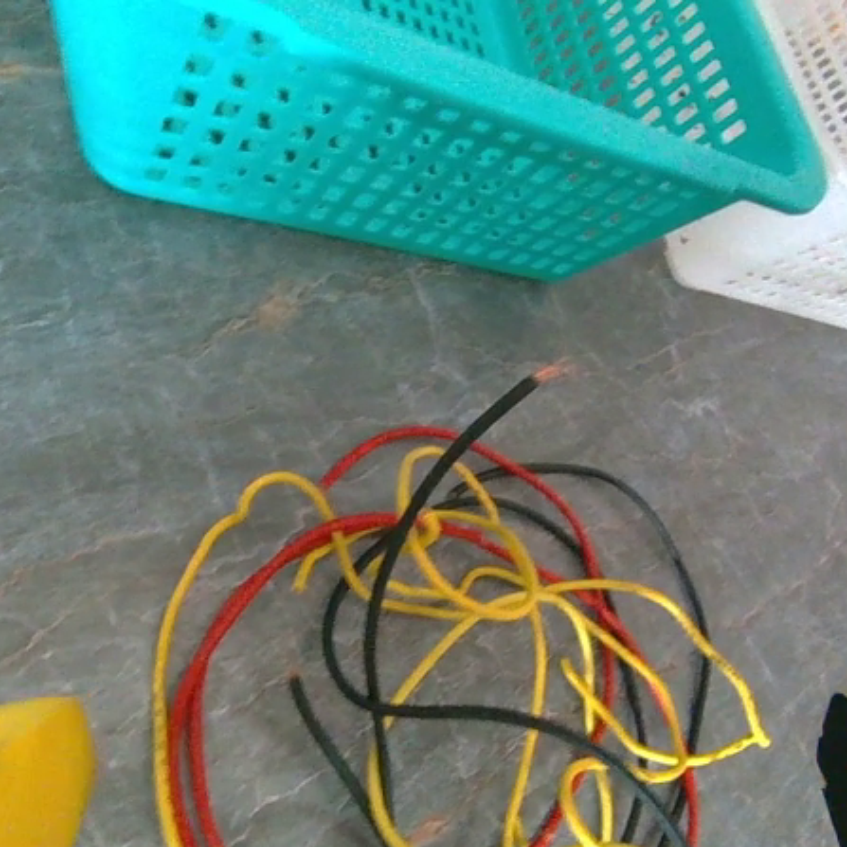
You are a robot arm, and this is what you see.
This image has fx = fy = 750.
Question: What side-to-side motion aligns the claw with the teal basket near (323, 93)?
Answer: left: 1.3 in

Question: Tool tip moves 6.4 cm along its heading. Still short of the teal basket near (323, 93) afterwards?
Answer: yes

